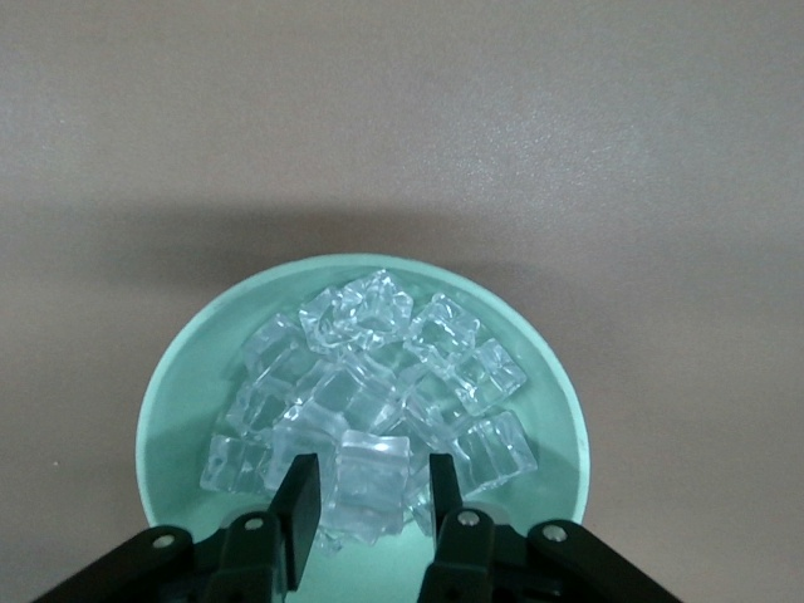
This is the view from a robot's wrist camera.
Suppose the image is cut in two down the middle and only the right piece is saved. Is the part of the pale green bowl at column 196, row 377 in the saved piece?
no
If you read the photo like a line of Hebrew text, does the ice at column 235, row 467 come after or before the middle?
after
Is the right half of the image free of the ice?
yes
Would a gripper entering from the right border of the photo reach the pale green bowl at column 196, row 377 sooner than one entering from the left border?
no
